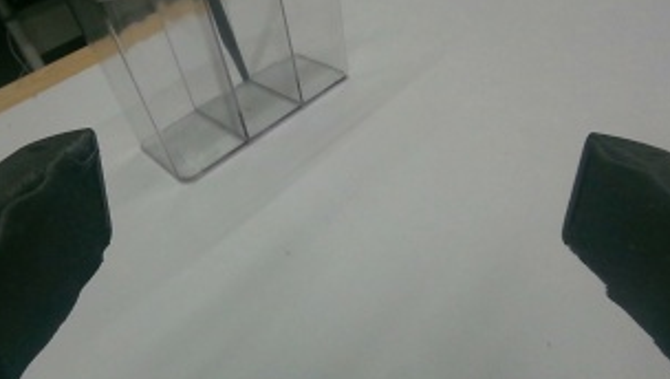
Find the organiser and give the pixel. x=214, y=47
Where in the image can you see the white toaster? This photo doesn't show any white toaster.
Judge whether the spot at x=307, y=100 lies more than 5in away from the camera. yes
